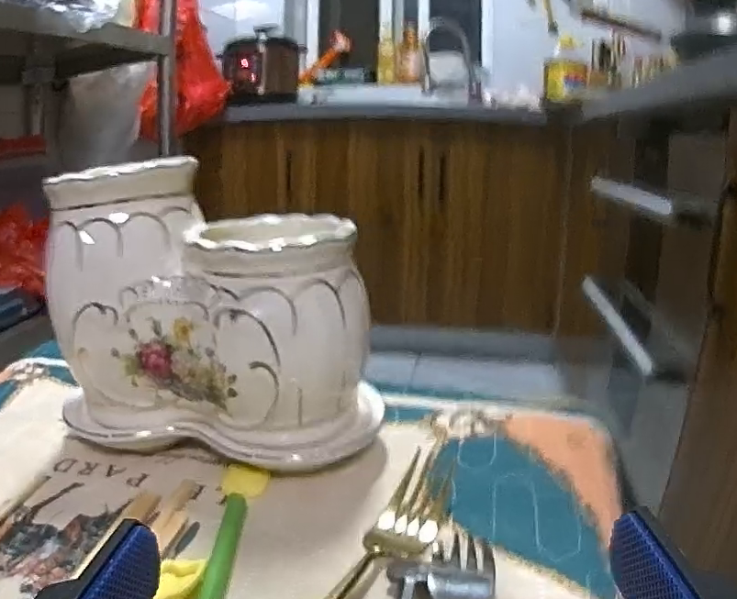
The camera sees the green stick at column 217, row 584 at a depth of 7.4 inches.
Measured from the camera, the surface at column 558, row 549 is 8.2 inches away.
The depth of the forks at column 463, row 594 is 7.2 inches.
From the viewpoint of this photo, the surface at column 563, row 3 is 73.7 inches away.
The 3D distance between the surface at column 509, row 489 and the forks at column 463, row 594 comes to 3.2 inches.
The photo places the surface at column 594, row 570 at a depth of 7.7 inches.
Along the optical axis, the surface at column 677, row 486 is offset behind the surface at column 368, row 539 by 15.2 inches.
